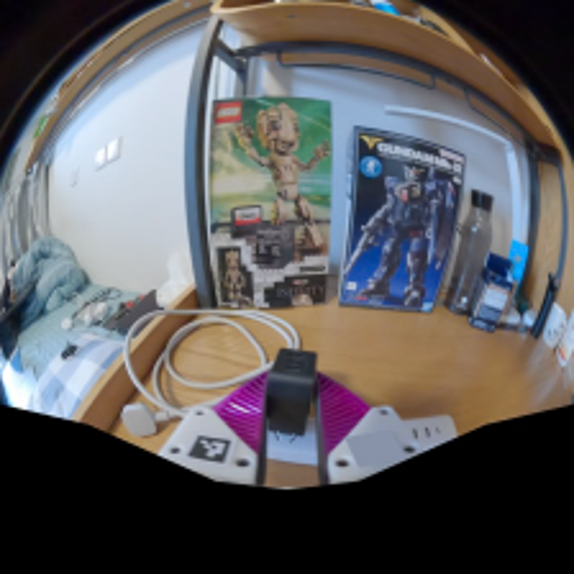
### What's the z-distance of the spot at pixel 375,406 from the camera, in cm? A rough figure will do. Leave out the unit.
21

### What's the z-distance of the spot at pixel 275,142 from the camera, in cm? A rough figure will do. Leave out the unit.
29

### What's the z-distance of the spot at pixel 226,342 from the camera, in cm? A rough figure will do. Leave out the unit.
31

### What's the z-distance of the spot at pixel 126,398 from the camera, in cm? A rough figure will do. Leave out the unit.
19

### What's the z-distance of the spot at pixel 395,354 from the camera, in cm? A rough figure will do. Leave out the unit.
28

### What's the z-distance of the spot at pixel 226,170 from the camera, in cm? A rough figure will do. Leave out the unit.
30

